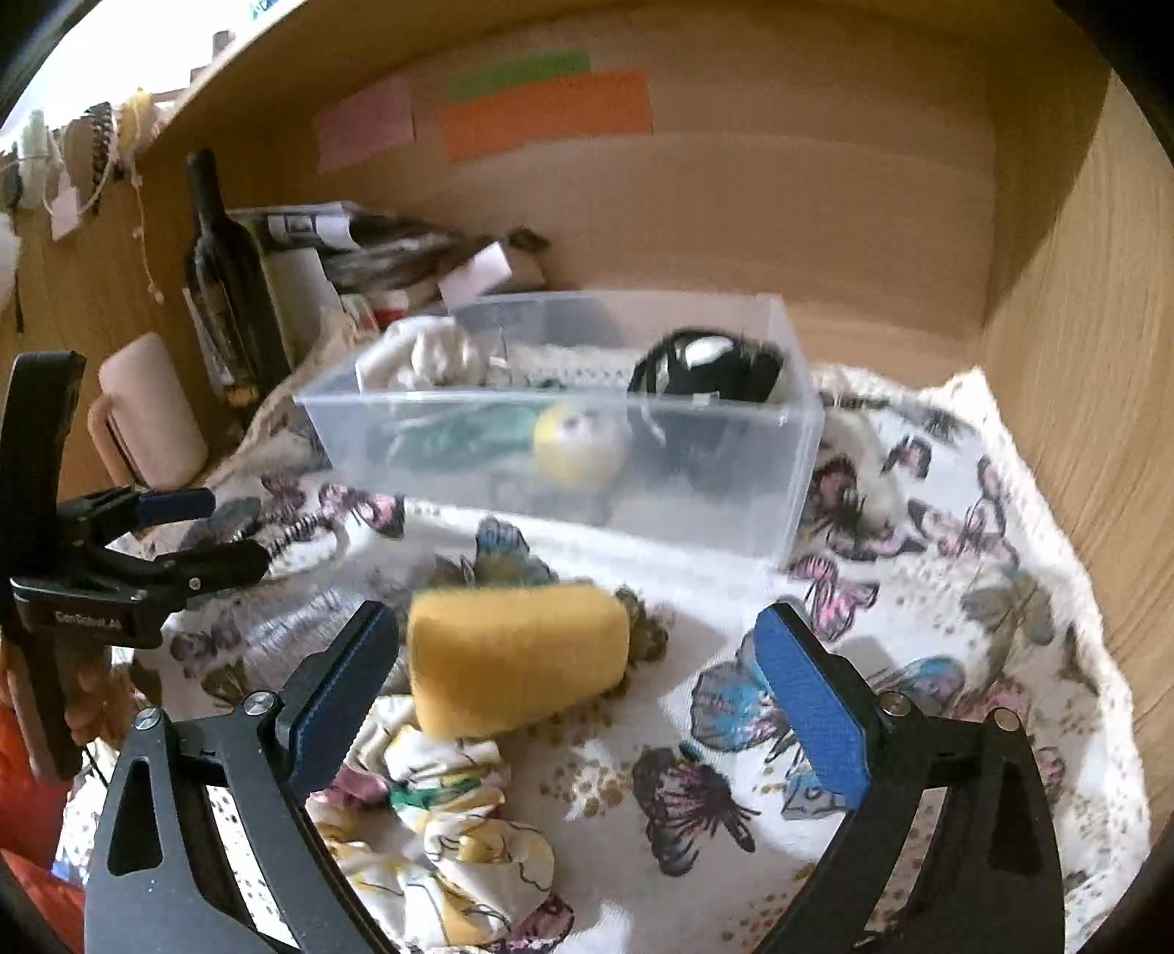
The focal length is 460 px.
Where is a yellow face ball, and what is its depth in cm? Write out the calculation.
Pixel: (580, 445)
Opposite edges: (533, 441), (627, 453)
Size in pixels = √((627 - 533)² + (453 - 441)²) = 95 px
Real size ≈ 3.8 cm
Distance = focal length · real size / size in pixels = 460 · 3.8 / 95 = 18.4 cm
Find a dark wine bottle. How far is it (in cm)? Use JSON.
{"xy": [234, 293], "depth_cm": 27.0}
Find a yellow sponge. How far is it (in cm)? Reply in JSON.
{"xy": [499, 660], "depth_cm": 11.3}
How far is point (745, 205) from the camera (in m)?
0.306
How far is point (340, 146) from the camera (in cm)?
35.5
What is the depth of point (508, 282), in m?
0.354
